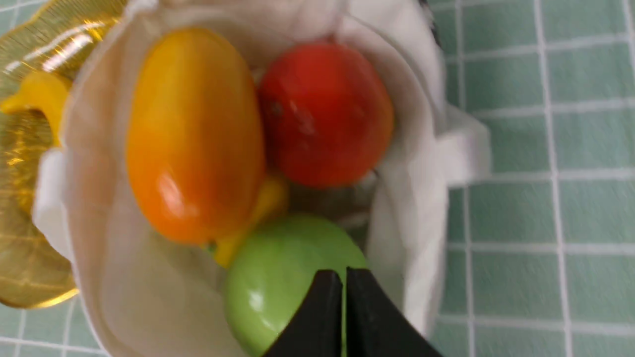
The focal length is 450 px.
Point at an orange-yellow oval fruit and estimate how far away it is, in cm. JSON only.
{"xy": [195, 155], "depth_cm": 18.2}
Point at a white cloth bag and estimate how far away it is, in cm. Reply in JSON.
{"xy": [149, 279], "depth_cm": 22.9}
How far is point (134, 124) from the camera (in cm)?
19.9
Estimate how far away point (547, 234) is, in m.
0.254
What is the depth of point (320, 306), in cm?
9.3
